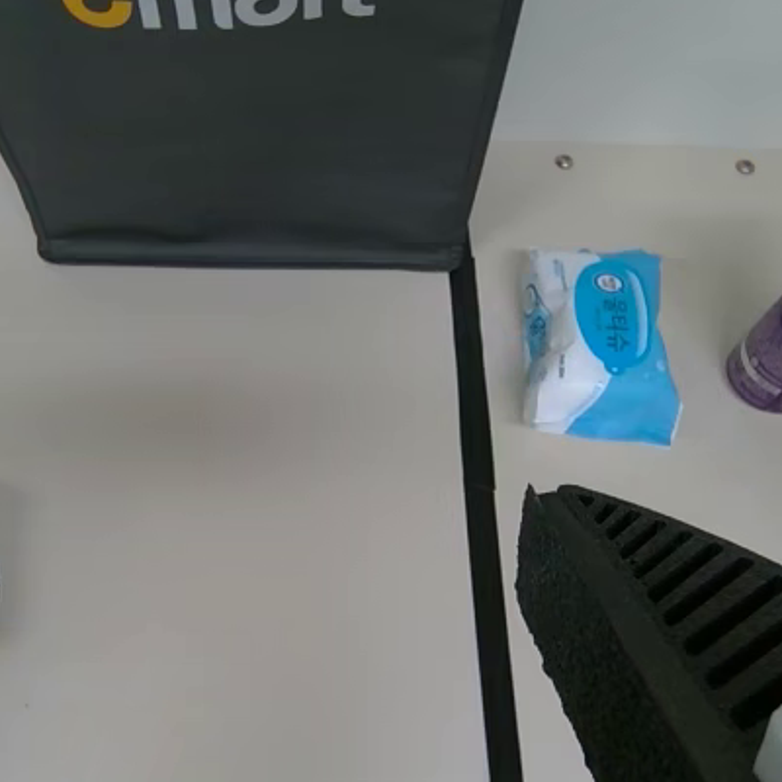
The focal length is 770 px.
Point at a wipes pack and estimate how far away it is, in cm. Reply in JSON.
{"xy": [599, 378], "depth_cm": 44.8}
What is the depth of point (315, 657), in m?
0.428
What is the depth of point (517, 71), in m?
0.548
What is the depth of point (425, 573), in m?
0.450
